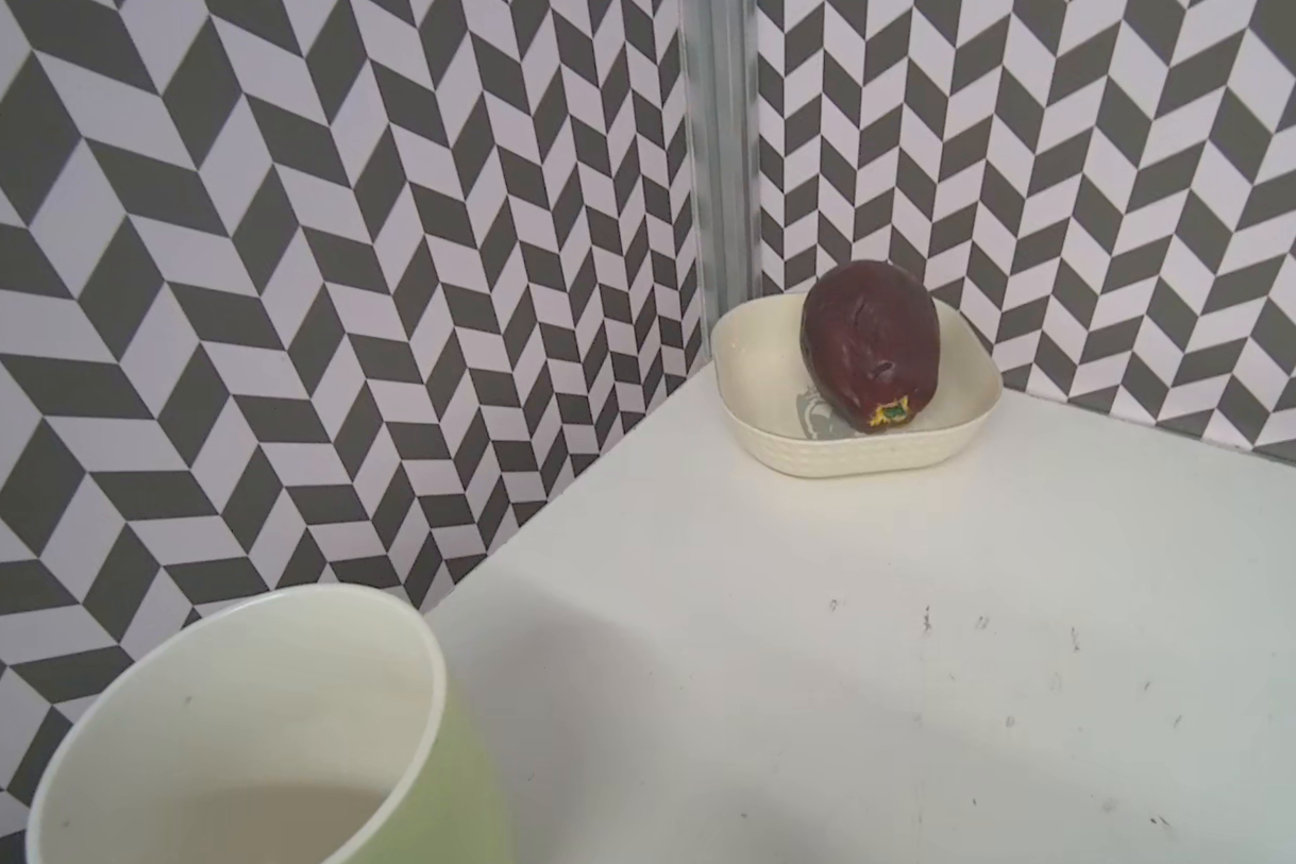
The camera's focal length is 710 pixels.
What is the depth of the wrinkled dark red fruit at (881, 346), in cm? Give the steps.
Real size ≈ 7.6 cm
Opposite edges: (801, 346), (940, 346)
Size in the image = 940 − 801 = 139 px
Depth = focal length × real size / size in the image = 710 × 7.6 / 139 = 38.8 cm
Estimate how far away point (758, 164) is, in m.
0.487
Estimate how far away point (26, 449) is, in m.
0.255
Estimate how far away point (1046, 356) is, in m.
0.441
